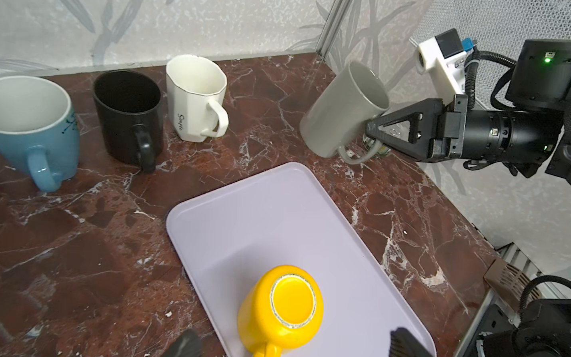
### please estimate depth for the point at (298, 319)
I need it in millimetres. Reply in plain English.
Seen from the camera, the point at (298, 319) lies at a depth of 269 mm.

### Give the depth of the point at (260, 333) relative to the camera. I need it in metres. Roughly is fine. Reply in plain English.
The range from the camera to the point at (260, 333) is 0.27 m.

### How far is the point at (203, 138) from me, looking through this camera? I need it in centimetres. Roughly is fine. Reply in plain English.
Along the camera's viewing axis, the point at (203, 138) is 47 cm out.

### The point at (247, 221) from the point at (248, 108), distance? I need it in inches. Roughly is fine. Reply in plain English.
The Euclidean distance from the point at (247, 221) to the point at (248, 108) measures 10 in.

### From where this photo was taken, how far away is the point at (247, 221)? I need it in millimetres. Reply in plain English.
The distance between the lens and the point at (247, 221) is 425 mm.

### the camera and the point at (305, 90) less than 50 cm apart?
no

